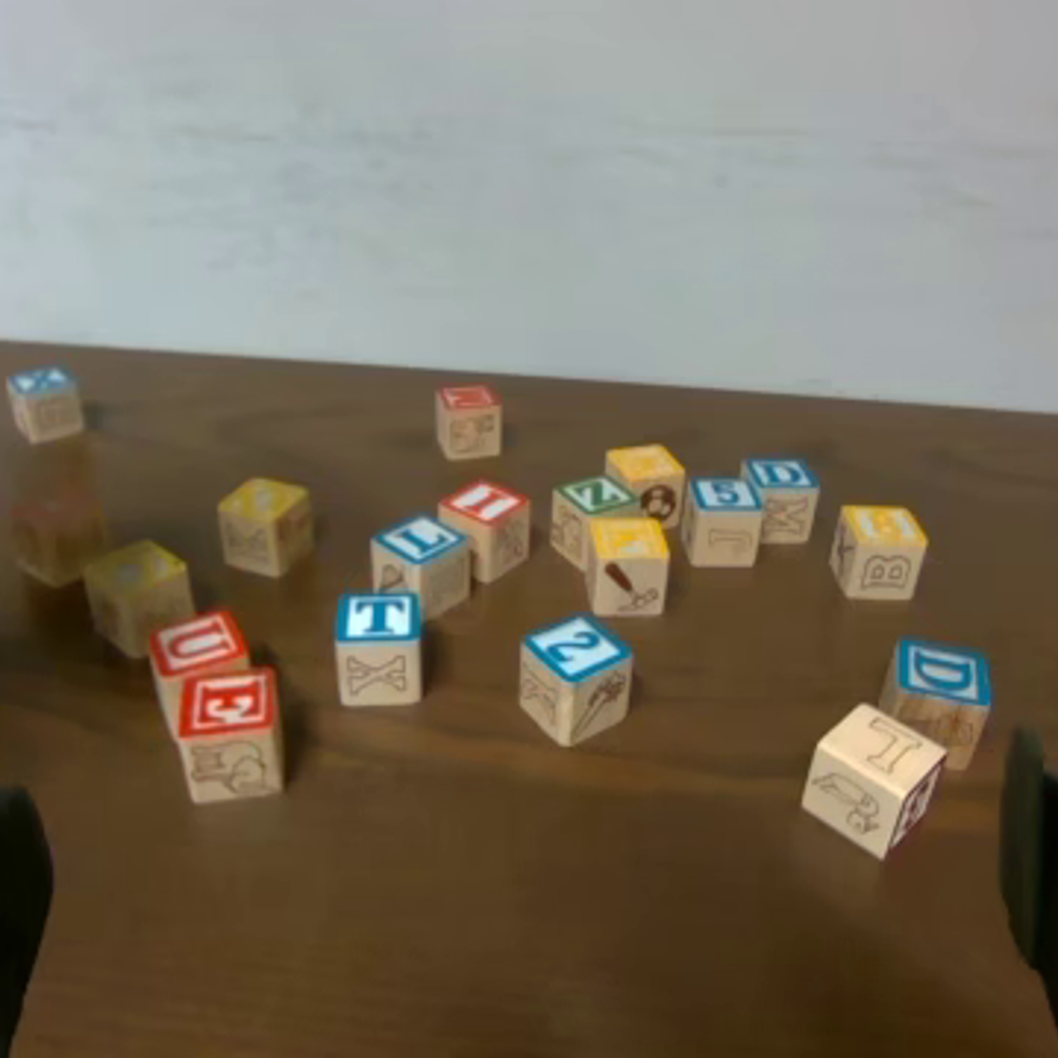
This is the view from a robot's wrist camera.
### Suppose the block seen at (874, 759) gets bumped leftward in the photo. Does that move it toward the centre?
Yes

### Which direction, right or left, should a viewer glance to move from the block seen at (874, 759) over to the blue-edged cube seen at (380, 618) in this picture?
Left

